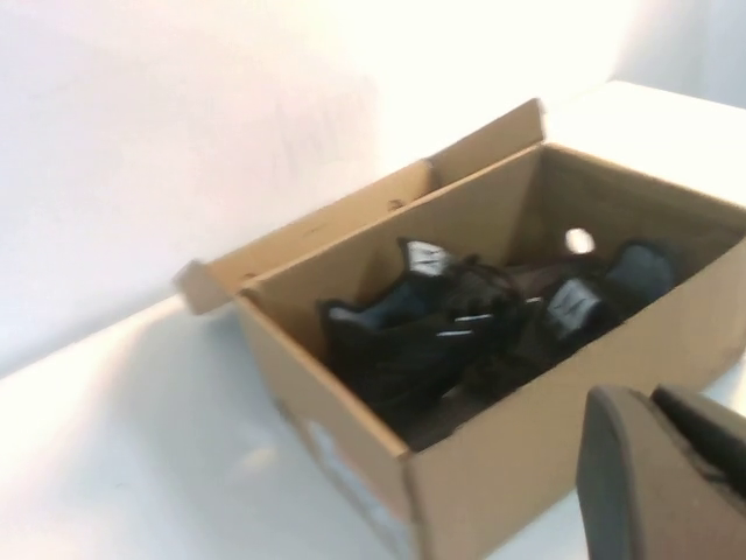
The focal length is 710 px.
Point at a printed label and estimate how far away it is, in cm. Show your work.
Position in the image: (568, 309)
Edge pixels: (553, 324), (589, 289)
Size in the image = sqrt((589 - 553)^2 + (324 - 289)^2) = 50 px
Real size ≈ 3.3 cm
Distance from the camera = focal length * real size / size in the image = 710 * 3.3 / 50 = 46.9 cm
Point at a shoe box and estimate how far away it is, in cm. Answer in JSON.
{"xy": [504, 195], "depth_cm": 62.8}
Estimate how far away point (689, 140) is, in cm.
85.3
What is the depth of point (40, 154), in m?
0.64
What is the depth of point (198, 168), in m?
0.73
